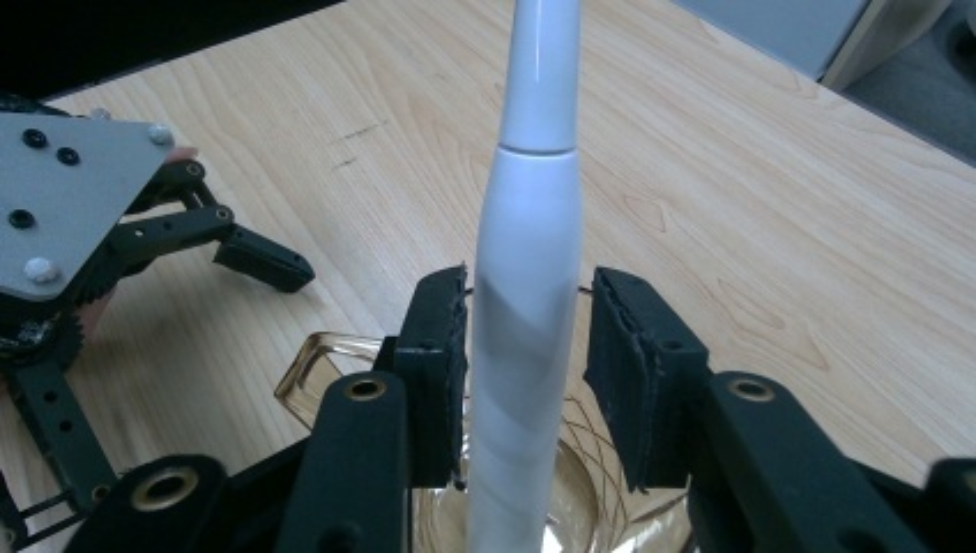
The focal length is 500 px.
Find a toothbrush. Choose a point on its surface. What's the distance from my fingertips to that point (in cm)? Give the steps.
Where the fingertips would meet: at (526, 305), depth ≈ 11.2 cm
Toothbrush: at (525, 266), depth ≈ 9.0 cm
Ahead = object depth − fingertip depth = 9.0 − 11.2 = -2.2 cm
Right of the fingertips ≈ -0.2 cm
Down from the fingertips ≈ -0.8 cm
Distance = √(ahead² + right² + down²) = √((-2.2)² + (-0.2)² + (-0.8)²) = 2.3 cm
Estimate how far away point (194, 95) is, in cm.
33.3
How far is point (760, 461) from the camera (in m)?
0.055
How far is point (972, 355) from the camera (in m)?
0.230
